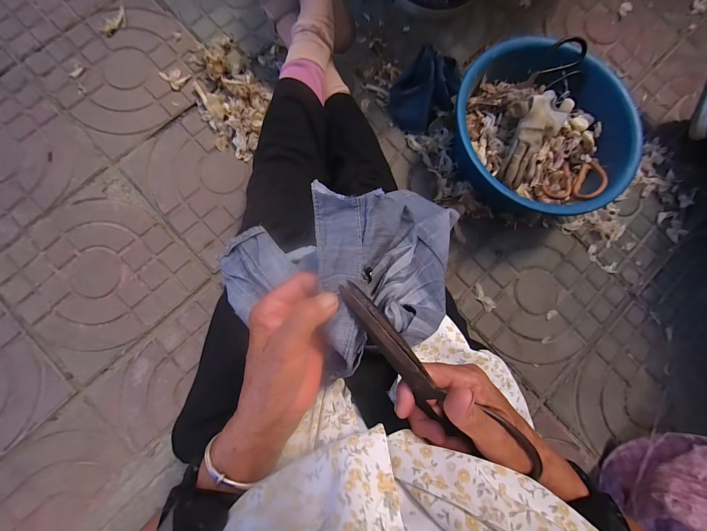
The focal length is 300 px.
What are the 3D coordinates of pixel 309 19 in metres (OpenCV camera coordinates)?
(-0.072, -0.402, 0.492)

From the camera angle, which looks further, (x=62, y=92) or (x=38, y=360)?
(x=62, y=92)

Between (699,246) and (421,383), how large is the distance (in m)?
0.779

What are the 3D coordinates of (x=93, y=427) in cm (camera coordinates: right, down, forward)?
(-47.0, 29.2, 54.4)

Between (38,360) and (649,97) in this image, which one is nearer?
(38,360)

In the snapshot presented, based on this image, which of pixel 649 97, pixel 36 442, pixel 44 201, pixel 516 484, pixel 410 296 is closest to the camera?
pixel 516 484

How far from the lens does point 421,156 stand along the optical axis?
64.4cm

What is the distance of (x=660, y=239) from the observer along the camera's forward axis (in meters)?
0.635

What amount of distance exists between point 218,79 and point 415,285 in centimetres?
61.3

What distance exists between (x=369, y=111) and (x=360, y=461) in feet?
2.155

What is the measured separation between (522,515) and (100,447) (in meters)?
0.680

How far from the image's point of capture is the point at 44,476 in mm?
525

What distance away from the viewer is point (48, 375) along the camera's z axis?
0.558 metres

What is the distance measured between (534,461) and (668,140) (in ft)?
2.873

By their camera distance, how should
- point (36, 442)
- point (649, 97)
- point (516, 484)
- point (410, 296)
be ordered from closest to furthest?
point (516, 484) < point (410, 296) < point (36, 442) < point (649, 97)

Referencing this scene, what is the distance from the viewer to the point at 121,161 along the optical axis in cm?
61.6

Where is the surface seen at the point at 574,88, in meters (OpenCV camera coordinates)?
(0.441, -0.353, 0.601)

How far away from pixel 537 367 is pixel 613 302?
0.686ft

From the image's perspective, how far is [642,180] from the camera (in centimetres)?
65.0

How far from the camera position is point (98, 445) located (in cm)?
53.7

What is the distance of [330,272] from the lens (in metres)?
0.225

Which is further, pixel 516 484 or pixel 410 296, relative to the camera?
pixel 410 296

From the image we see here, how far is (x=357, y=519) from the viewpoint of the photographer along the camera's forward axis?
0.154 meters
